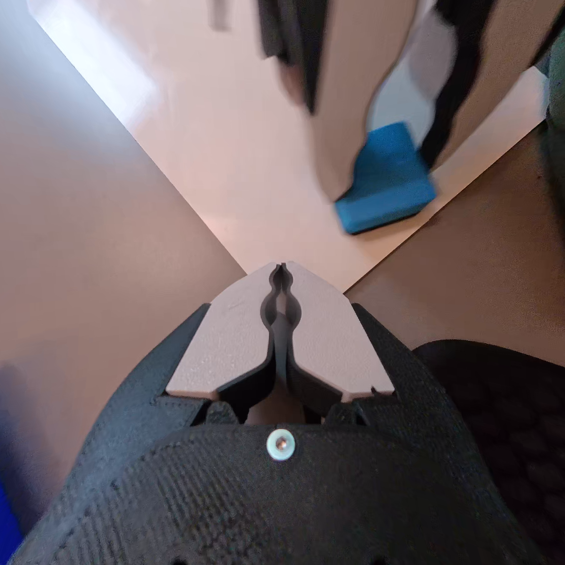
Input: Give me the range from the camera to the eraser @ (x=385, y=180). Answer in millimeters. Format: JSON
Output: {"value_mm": 130}
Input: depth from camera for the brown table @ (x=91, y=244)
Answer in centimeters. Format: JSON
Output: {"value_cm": 15.6}
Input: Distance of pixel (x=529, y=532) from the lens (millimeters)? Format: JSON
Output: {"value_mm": 112}
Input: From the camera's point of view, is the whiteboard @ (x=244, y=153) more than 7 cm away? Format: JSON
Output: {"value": true}
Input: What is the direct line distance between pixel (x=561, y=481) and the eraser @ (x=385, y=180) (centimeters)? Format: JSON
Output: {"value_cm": 17.1}
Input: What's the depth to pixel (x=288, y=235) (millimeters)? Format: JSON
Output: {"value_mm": 152}
